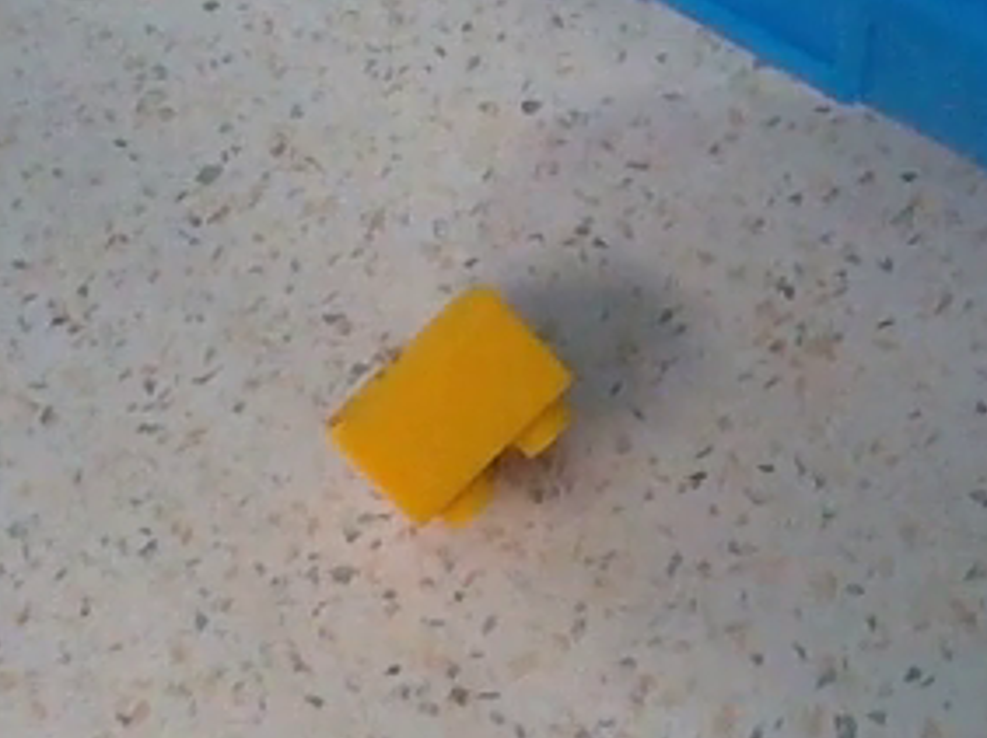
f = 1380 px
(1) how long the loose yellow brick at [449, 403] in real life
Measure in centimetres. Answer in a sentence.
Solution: The real-world length of the loose yellow brick at [449, 403] comes to approximately 3.3 cm.
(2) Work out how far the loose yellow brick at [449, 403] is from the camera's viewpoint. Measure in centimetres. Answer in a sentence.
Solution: The depth at the loose yellow brick at [449, 403] is 20.0 cm.
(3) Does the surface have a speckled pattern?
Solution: Yes, it's speckled all over.
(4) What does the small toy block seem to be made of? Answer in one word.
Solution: Plastic
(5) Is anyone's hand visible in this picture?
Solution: No, there is no hand in view.
